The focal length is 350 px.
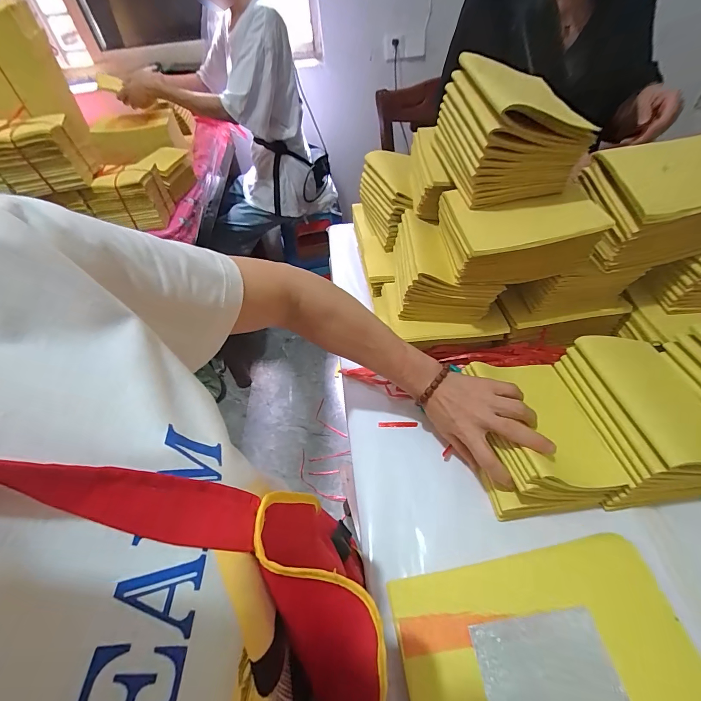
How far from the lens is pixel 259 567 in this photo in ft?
0.526

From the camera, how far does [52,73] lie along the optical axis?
1061mm

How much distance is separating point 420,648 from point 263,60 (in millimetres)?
1427

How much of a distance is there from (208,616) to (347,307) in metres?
0.282

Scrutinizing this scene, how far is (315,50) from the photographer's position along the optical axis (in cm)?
164.3

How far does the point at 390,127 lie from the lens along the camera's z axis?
1286 millimetres

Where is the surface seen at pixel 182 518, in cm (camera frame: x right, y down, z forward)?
(-6.9, 6.9, 14.3)

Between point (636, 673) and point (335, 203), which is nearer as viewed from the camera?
point (636, 673)

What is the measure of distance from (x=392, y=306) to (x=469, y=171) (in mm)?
235

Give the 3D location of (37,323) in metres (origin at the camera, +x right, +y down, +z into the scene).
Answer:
(-0.140, -0.012, 0.156)

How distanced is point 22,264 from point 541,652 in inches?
17.25

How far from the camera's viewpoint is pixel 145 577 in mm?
131

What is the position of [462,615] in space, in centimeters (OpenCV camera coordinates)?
(9.8, 23.2, 30.5)

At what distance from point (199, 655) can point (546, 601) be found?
31.1cm

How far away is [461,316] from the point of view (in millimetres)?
487

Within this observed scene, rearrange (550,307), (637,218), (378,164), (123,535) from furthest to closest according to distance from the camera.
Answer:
(378,164), (550,307), (637,218), (123,535)

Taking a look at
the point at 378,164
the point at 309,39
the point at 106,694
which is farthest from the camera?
the point at 309,39

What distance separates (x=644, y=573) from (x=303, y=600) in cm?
31.7

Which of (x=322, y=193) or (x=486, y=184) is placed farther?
(x=322, y=193)

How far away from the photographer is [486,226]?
404 millimetres

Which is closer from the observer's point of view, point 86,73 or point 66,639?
point 66,639

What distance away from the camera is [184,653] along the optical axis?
123 millimetres

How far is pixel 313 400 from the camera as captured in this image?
5.256ft
